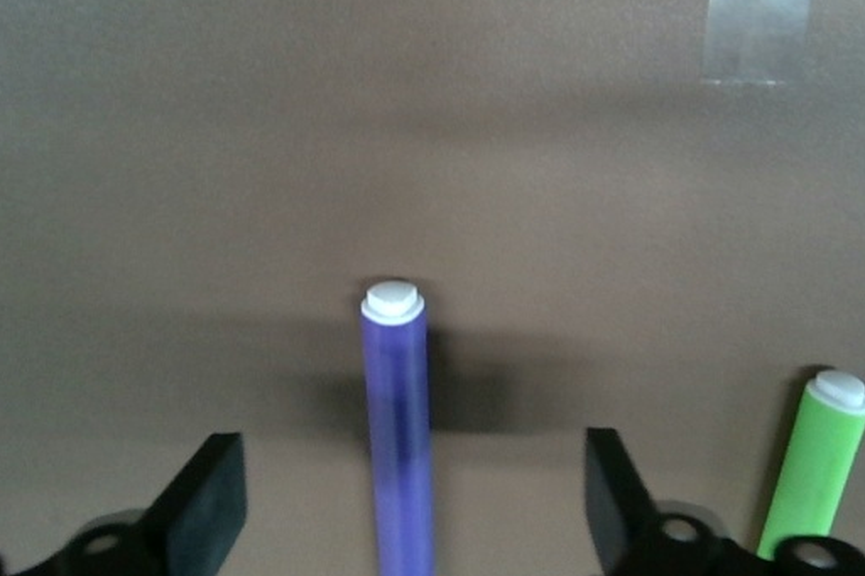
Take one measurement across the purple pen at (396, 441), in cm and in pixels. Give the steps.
Physical size ~ 1.5 cm
Edges: (371, 442), (429, 440)
Size in the image = sqrt((429 - 371)**2 + (442 - 440)**2) = 58 px
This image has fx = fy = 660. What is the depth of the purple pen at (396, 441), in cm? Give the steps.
Distance from the camera = focal length * physical size / size in the image = 660 * 1.5 / 58 = 17.1 cm
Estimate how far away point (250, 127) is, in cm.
15.2
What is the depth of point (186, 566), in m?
0.121
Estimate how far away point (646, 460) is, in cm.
18.5
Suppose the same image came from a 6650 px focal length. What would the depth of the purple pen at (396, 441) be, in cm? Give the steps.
Distance from the camera = focal length * physical size / size in the image = 6650 * 1.5 / 58 = 172.0 cm
